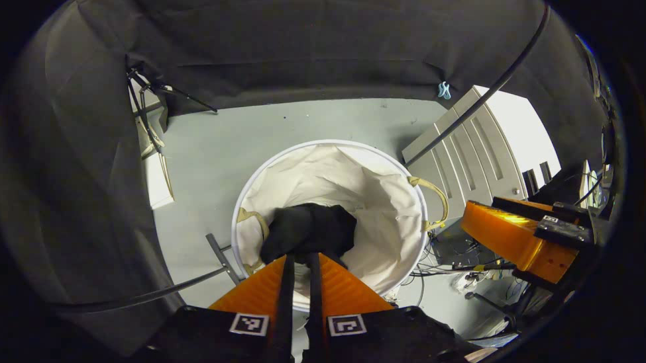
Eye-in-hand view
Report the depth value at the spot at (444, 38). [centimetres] 58.6 centimeters.
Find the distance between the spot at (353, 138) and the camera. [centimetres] 96.5 centimeters.
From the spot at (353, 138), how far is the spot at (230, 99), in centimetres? 61.6 centimeters.
